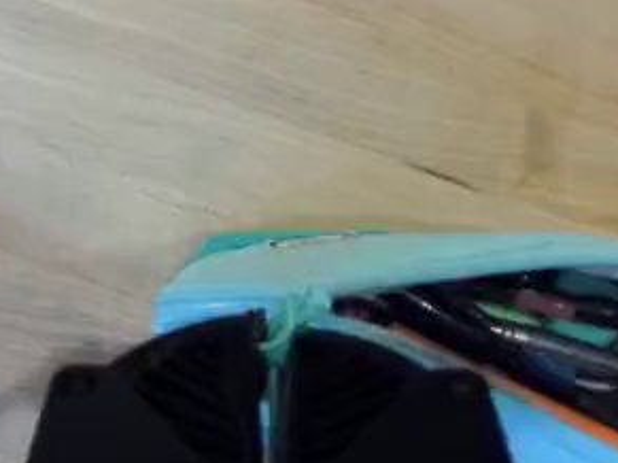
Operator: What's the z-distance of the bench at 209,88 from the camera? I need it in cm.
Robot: It's 33.6 cm away.
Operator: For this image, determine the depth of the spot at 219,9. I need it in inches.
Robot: It's 13.6 in away.
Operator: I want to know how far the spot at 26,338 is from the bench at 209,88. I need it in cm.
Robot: Close to 13.0 cm.
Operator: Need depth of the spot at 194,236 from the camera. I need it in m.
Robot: 0.321 m from the camera.
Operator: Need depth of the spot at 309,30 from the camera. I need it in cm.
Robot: That's 35.2 cm.
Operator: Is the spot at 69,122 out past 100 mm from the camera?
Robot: yes
